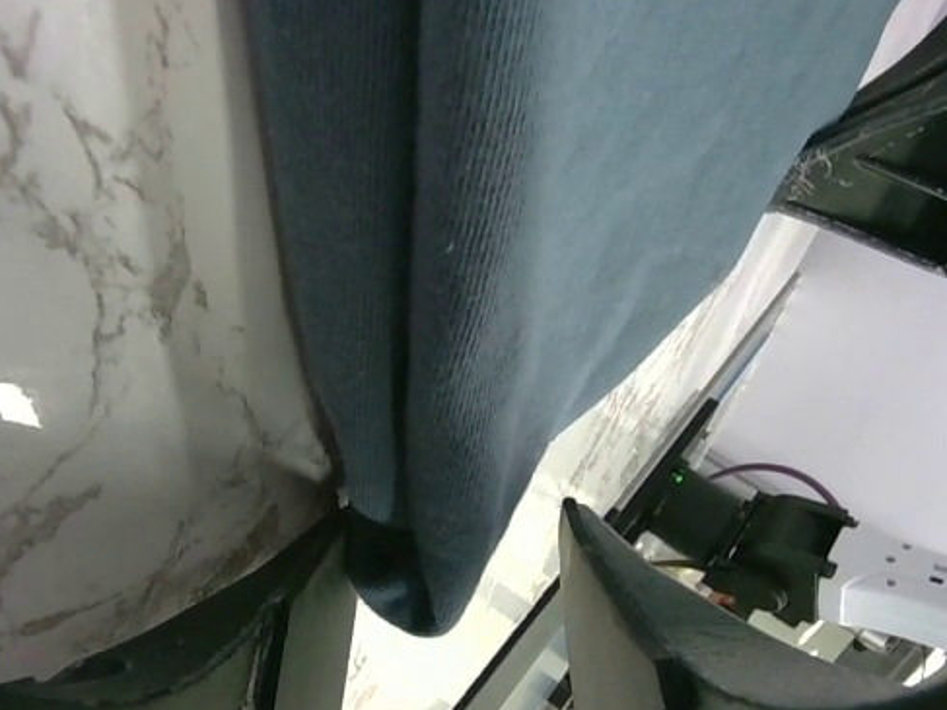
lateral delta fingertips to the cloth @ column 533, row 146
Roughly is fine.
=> 1 centimetre to the right
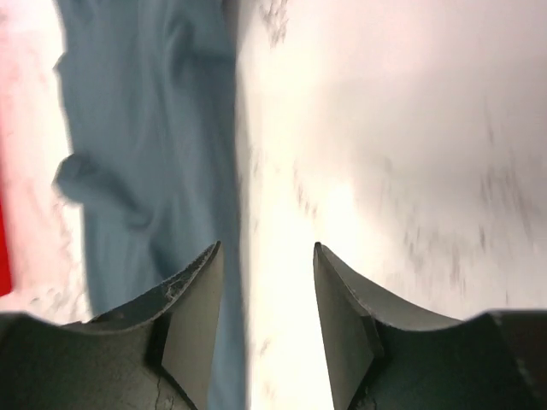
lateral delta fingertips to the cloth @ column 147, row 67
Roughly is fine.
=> 11 centimetres to the left
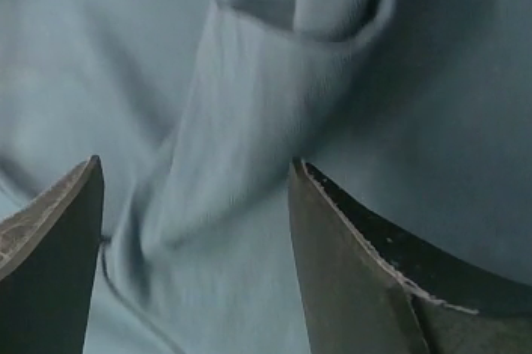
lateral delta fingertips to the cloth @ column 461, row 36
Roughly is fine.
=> 6 centimetres to the right
